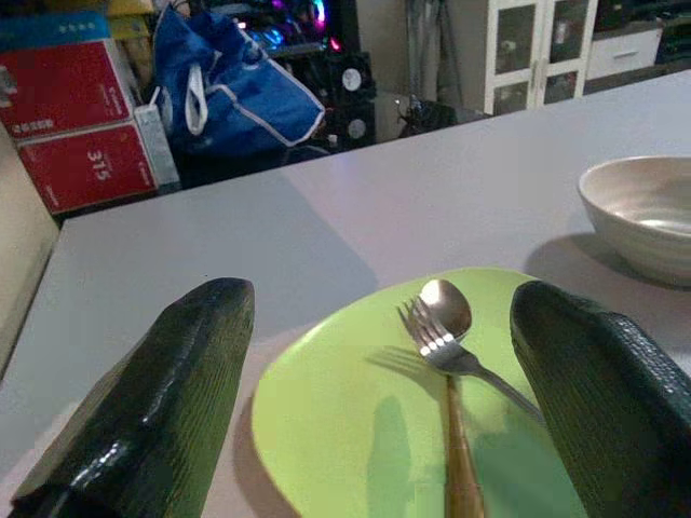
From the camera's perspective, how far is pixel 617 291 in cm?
32.0

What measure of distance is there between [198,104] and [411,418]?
2.074 feet

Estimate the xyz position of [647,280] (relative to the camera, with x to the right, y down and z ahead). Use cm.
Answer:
(22.4, 1.6, 32.8)

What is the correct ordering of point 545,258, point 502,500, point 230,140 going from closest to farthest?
point 502,500
point 545,258
point 230,140

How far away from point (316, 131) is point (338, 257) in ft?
1.64

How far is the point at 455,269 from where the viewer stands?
373 millimetres

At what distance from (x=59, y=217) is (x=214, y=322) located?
2.298 feet

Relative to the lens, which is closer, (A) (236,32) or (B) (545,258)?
(B) (545,258)

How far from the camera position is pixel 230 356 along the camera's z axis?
84 millimetres

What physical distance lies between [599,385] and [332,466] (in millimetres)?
172

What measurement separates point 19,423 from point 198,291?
0.28 metres

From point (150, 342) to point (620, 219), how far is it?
31.2 centimetres

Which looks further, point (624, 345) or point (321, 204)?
point (321, 204)

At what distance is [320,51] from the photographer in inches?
38.95

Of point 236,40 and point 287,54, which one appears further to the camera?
point 287,54

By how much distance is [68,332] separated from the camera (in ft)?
1.19

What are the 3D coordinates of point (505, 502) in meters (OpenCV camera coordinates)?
(0.070, 0.111, 0.197)

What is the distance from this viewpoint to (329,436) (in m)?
0.23

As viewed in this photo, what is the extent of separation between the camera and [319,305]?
0.35 meters

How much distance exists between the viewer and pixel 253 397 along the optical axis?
10.32 inches

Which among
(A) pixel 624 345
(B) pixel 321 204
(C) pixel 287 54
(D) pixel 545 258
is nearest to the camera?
(A) pixel 624 345

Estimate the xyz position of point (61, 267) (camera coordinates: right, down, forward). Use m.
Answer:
(-0.314, 0.008, 0.467)

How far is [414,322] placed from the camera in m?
0.28
